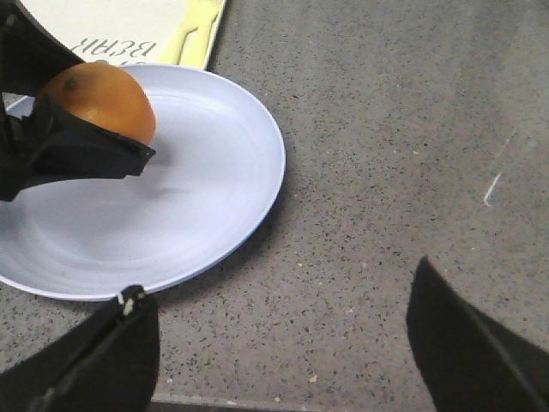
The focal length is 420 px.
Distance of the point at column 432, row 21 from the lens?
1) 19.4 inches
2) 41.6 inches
1)
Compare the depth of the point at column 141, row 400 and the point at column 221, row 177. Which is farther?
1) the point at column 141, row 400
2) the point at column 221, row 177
2)
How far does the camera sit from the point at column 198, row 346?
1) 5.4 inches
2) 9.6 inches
2)
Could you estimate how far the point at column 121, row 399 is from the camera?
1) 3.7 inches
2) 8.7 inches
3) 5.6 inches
1)
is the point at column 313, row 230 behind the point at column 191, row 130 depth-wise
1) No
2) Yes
1)
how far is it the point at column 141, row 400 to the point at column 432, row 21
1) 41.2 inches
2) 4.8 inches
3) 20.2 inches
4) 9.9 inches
3)
